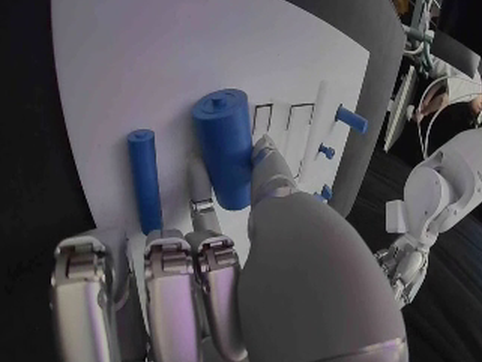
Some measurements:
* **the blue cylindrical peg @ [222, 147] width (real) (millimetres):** 31
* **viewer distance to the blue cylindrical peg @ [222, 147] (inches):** 4.4
